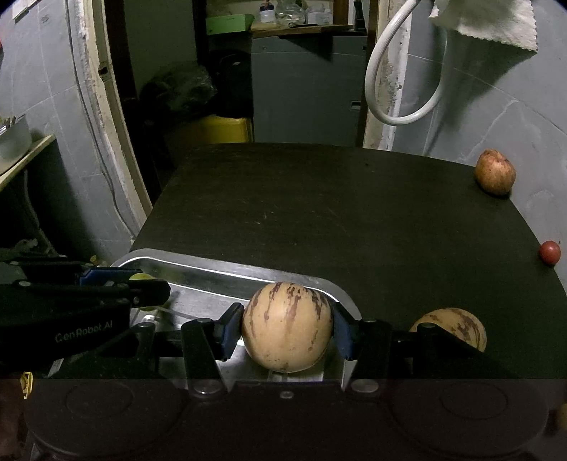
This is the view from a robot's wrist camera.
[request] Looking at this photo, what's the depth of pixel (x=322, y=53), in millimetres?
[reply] 783 millimetres.
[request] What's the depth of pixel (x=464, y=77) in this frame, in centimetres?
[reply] 37.3 centimetres.
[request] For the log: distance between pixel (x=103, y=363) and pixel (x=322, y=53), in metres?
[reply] 0.998 metres.
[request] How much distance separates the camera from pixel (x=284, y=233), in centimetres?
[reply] 24.1 centimetres.
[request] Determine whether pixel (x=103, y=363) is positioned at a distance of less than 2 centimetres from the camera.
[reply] No.
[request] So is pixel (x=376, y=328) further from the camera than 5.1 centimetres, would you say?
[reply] Yes.
